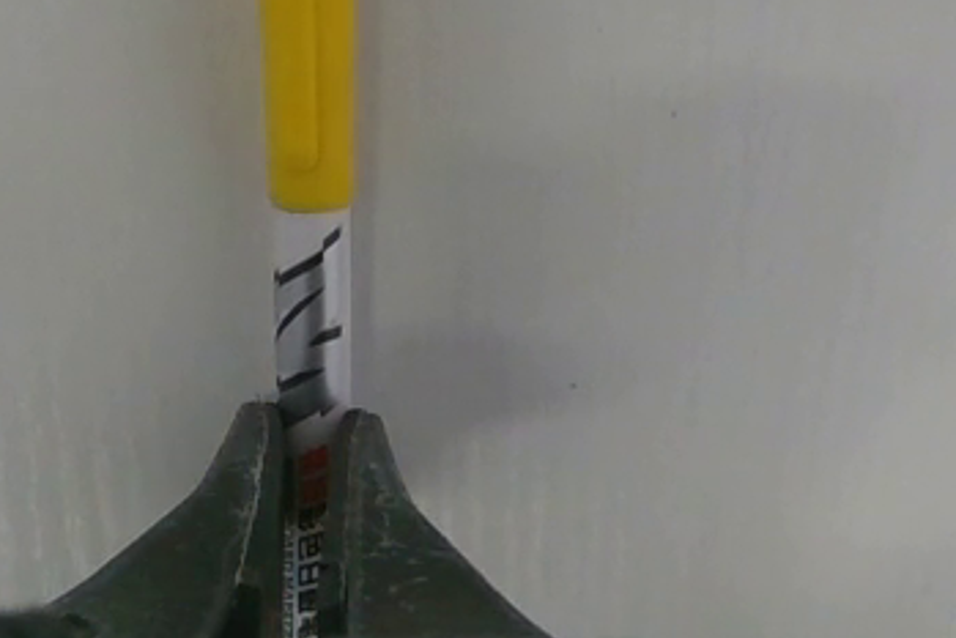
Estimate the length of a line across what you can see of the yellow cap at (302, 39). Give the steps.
Real size: about 1.0 cm
Endpoints: (264, 39), (351, 39)
Size in pixels = 351 - 264 = 87 px
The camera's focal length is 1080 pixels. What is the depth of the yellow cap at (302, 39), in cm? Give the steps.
Depth = focal length * real size / size in pixels = 1080 * 1.0 / 87 = 12.4 cm
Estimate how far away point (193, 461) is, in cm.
15.3
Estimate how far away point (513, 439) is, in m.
0.164
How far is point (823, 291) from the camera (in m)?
0.172
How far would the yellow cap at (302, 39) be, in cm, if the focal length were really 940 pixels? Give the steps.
Depth = focal length * real size / size in pixels = 940 * 1.0 / 87 = 10.8 cm
